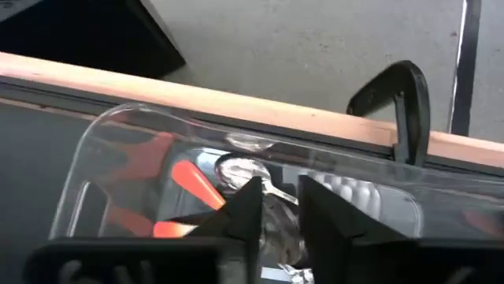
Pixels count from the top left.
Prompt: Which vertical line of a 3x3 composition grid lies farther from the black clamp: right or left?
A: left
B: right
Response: A: left

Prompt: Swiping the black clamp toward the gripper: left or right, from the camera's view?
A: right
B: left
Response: B: left

